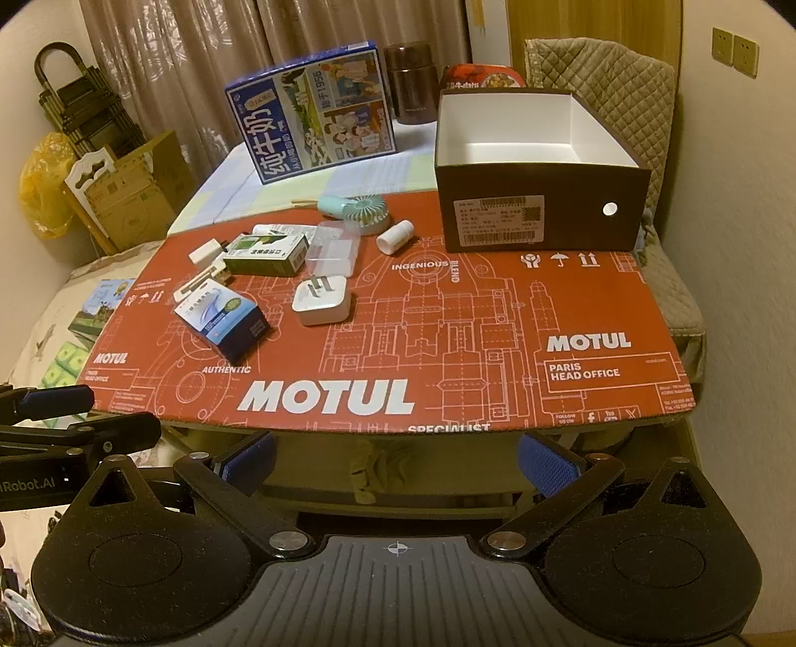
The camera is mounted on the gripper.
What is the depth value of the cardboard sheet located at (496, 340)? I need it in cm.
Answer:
Around 34.8 centimeters.
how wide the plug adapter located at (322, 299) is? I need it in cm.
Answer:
roughly 6.4 centimeters
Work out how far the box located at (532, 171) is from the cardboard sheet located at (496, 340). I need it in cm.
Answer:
It comes to 17.9 centimeters.
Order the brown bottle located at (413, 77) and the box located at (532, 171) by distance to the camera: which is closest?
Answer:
The closer one is the box.
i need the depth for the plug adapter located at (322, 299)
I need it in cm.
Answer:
I'd estimate 38.5 centimeters.
